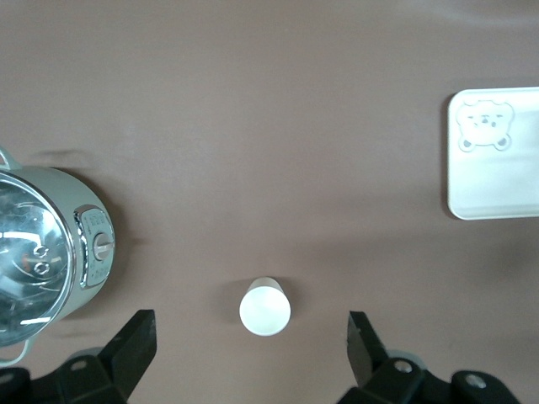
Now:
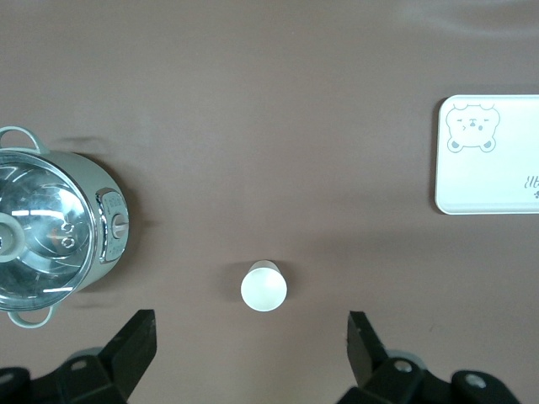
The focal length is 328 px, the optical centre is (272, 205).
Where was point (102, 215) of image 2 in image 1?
[81, 235]
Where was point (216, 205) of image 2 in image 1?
[209, 219]
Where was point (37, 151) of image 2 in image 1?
[6, 166]
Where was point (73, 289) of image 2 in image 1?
[51, 319]
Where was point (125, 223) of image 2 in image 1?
[110, 243]
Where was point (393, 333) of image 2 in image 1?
[409, 352]
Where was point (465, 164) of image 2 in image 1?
[479, 164]
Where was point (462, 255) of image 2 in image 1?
[480, 263]
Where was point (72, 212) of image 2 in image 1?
[52, 233]
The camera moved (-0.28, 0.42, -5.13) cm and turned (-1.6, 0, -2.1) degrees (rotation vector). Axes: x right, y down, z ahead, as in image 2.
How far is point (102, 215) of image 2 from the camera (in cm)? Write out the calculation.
Match in image 1: (81, 235)
Lens distortion: small
Corrected for the turn = (81, 235) rotated by (1.6, 0, 2.1) degrees = (81, 219)
Disparity in x = 81 − 102 = -21 px
Pixels from centre = 81 − 272 = -191 px
Depth = (focal length × move right − pixels from centre × move ahead) ÷ disparity = (328 × (-0.28) − (-191) × (-5.13)) ÷ (-21) = (-91.84 − 979.83) ÷ (-21) = -1071.67 ÷ (-21) = 51.0 cm
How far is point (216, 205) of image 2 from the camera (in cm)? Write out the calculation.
Match in image 1: (209, 219)
Lens distortion: small
Corrected for the turn = (209, 219) rotated by (1.6, 0, 2.1) degrees = (209, 208)
Disparity in x = 209 − 216 = -7 px, too small to triangulate
Depth by eye ≈ 61.6 cm
